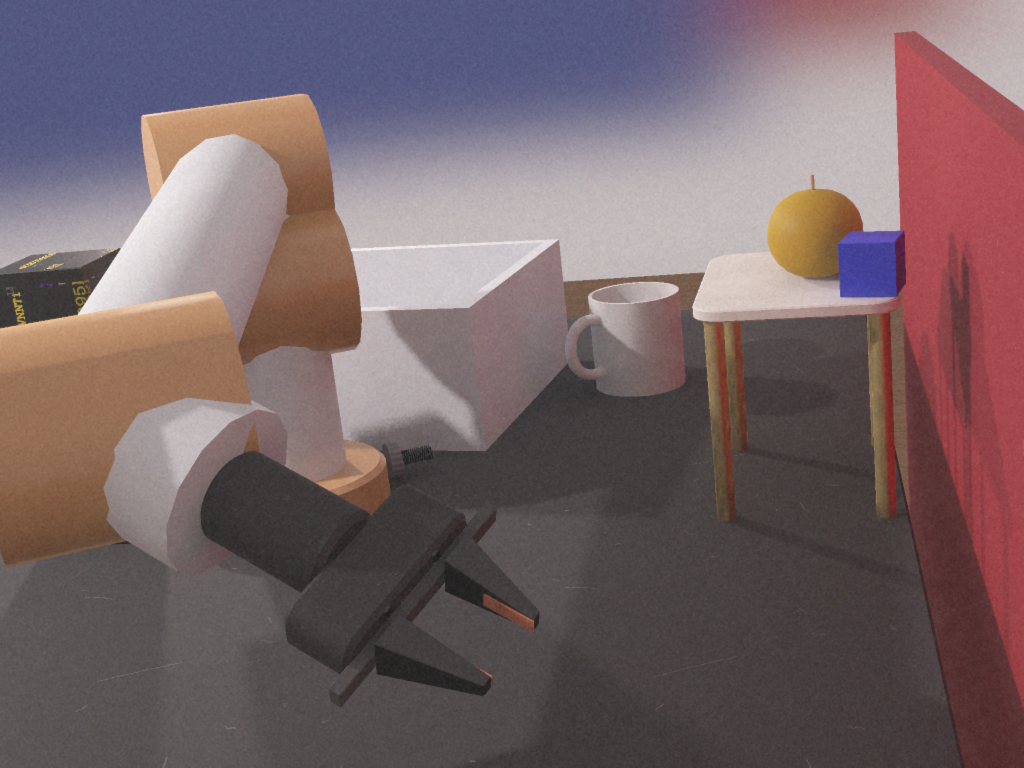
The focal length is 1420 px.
nearer to lens (the block @ x=872, y=264 / the bolt @ x=403, y=457): The block.
pixel x=53, y=591 distance from viewpoint: 38.1 inches.
camera range to pixel x=831, y=294: 36.0 inches.
camera-to-pixel x=476, y=353 distance: 44.7 inches.
pixel x=211, y=394 camera range: 24.5 inches.
depth to the mug @ x=632, y=339: 48.6 inches.
range to pixel x=281, y=244: 38.4 inches.
